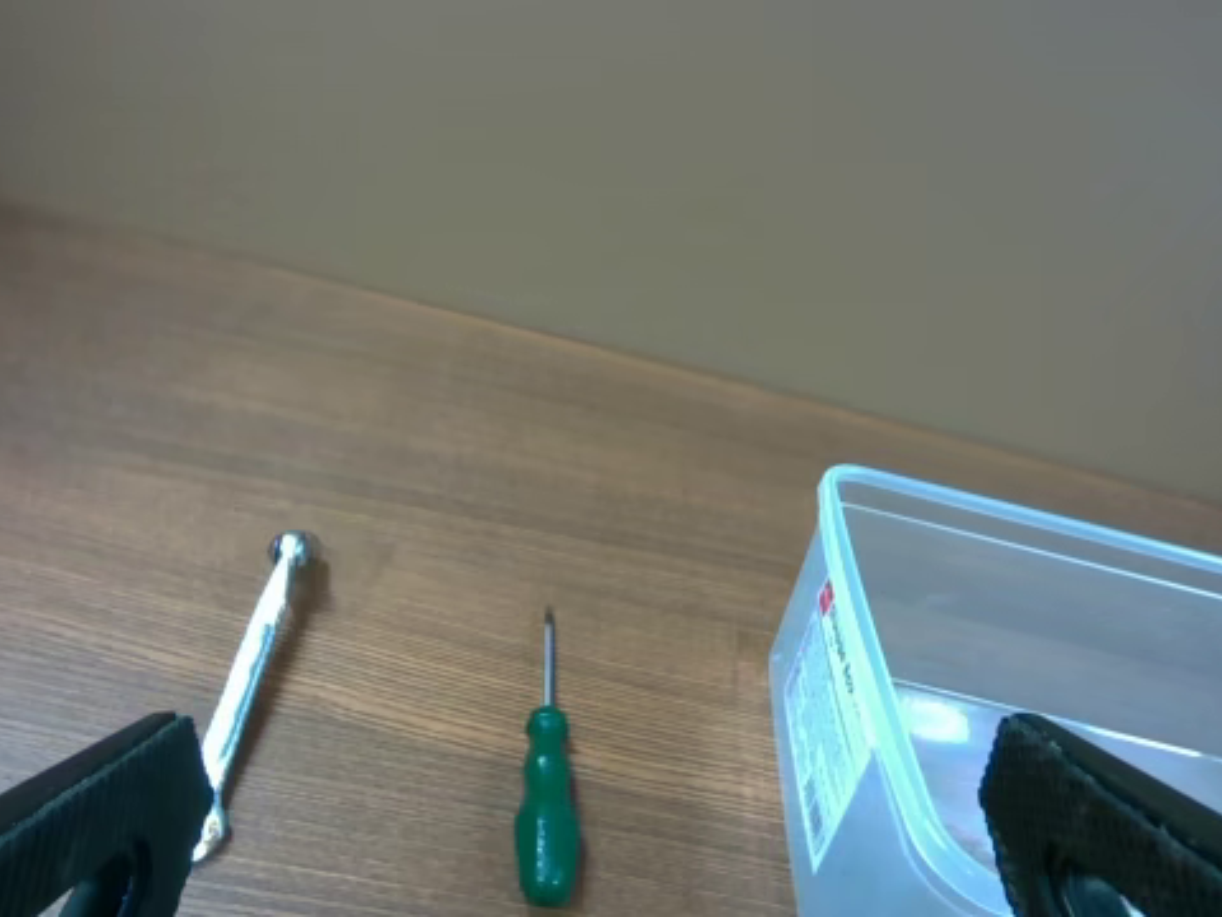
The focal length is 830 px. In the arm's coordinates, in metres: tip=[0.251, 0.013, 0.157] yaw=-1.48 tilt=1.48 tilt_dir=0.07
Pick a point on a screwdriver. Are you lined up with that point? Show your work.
Screwdriver: pixel (546, 818)
Where the gripper would land if lowered vertically: below the picture
Gap right in the picture ≈ 0.019 m
Gap up in the picture ≈ 0.100 m
Picture right, in the arm's axes = (cos(yaw), sin(yaw)) = (cos(-1.48), sin(-1.48)) = (0.091, -0.996)
Picture up, in the arm's axes = (-sin(yaw), cos(yaw)) = (0.996, 0.091)
Move = gap right · picture right + gap up · picture up = 0.019 · (0.091, -0.996) + 0.100 · (0.996, 0.091) = (0.101, -0.010) m
Target = tip + move = (0.251, 0.013) + (0.101, -0.010) = (0.352, 0.003) m
Length of the move = √(0.101² + (-0.010)²) = 0.101 m
Lined up (within 0.02 m)? 0.101 ≥ 0.02, so no
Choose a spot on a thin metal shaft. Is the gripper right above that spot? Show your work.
Thin metal shaft: pixel (546, 610)
Where the gripper would land if lowered vertically: below the picture
Gap right in the picture ≈ 0.014 m
Gap up in the picture ≈ 0.213 m
Picture right, in the arm's axes = (cos(yaw), sin(yaw)) = (cos(-1.48), sin(-1.48)) = (0.091, -0.996)
Picture up, in the arm's axes = (-sin(yaw), cos(yaw)) = (0.996, 0.091)
Move = gap right · picture right + gap up · picture up = 0.014 · (0.091, -0.996) + 0.213 · (0.996, 0.091) = (0.213, 0.005) m
Target = tip + move = (0.251, 0.013) + (0.213, 0.005) = (0.464, 0.018) m
Length of the move = √(0.213² + 0.005²) = 0.213 m
Lined up (within 0.02 m)? 0.213 ≥ 0.02, so no
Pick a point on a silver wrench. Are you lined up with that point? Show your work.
Silver wrench: pixel (291, 546)
Where the gripper would land if lowered vertically: below the picture
Gap right in the picture ≈ -0.093 m
Gap up in the picture ≈ 0.202 m
Picture right, in the arm's axes = (cos(yaw), sin(yaw)) = (cos(-1.48), sin(-1.48)) = (0.091, -0.996)
Picture up, in the arm's axes = (-sin(yaw), cos(yaw)) = (0.996, 0.091)
Move = gap right · picture right + gap up · picture up = -0.093 · (0.091, -0.996) + 0.202 · (0.996, 0.091) = (0.193, 0.111) m
Target = tip + move = (0.251, 0.013) + (0.193, 0.111) = (0.444, 0.124) m
Length of the move = √(0.193² + 0.111²) = 0.223 m
Lined up (within 0.02 m)? 0.223 ≥ 0.02, so no
